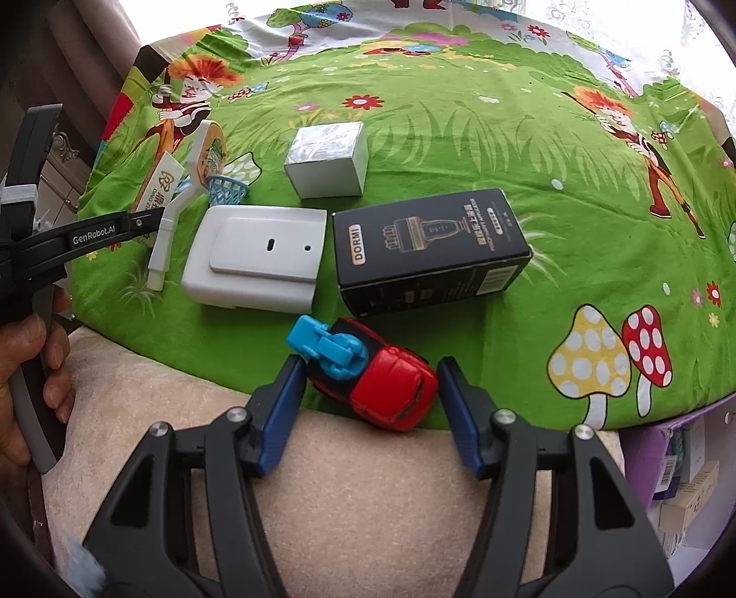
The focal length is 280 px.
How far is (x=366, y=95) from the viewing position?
23.7cm

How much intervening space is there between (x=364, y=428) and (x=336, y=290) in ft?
0.242

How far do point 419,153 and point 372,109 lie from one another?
0.267 ft

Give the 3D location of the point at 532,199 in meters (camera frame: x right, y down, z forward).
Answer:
(0.109, -0.058, 0.163)

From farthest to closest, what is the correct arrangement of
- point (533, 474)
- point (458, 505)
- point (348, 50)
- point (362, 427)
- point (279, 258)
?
point (348, 50) > point (279, 258) > point (362, 427) > point (458, 505) > point (533, 474)

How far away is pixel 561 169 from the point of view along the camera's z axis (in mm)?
175

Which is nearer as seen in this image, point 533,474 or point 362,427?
point 533,474

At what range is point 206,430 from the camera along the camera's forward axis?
0.069 m

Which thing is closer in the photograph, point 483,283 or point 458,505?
point 458,505

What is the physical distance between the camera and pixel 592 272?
5.44 inches

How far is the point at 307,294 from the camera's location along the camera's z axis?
13.9cm

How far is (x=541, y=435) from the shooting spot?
67 millimetres

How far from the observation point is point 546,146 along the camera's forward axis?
0.186 meters

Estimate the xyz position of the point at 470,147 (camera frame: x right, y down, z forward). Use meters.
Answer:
(0.075, -0.106, 0.188)

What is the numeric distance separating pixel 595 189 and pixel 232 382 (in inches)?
11.38

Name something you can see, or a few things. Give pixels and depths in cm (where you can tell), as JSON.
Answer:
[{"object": "small white cube box", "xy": [329, 159], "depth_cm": 15.0}, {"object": "black DORMI box", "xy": [428, 249], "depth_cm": 11.1}, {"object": "purple shelf", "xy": [681, 479]}, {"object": "white flat case", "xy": [258, 258], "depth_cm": 14.0}]

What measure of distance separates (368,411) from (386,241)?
0.066 meters

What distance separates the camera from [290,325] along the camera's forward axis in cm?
14.5
